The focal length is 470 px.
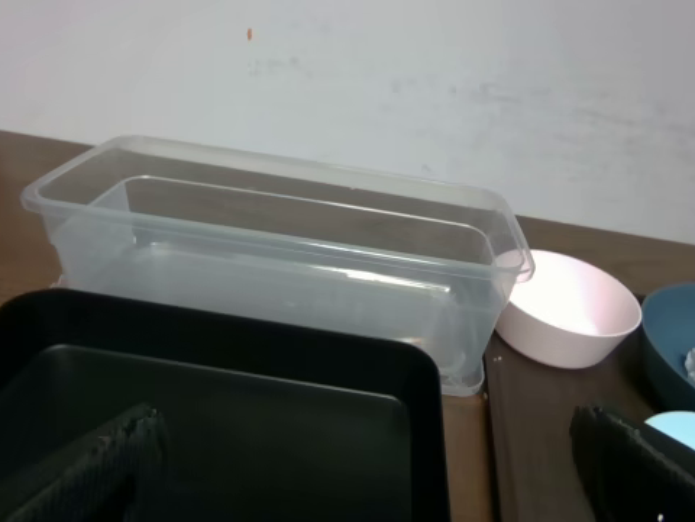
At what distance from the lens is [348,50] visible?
0.542 meters

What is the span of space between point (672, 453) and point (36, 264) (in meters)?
0.464

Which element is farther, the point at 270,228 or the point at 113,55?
the point at 113,55

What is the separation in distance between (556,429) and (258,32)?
508mm

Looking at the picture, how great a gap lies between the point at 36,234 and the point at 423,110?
429 mm

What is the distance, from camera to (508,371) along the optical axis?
0.354 metres

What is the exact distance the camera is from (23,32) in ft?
1.910

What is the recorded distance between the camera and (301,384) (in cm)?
32.0

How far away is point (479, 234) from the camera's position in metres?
0.387

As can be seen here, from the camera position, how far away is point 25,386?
11.57 inches

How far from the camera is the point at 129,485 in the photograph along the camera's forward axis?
83mm

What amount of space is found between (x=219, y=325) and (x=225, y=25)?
0.399m

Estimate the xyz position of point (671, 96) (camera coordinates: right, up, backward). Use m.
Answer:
(0.371, 0.188, -0.519)

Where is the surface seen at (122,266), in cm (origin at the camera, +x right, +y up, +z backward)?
(-14.4, -0.3, -30.7)

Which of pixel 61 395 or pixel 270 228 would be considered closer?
pixel 61 395

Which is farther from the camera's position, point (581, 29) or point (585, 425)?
point (581, 29)

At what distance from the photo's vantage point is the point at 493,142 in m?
0.573
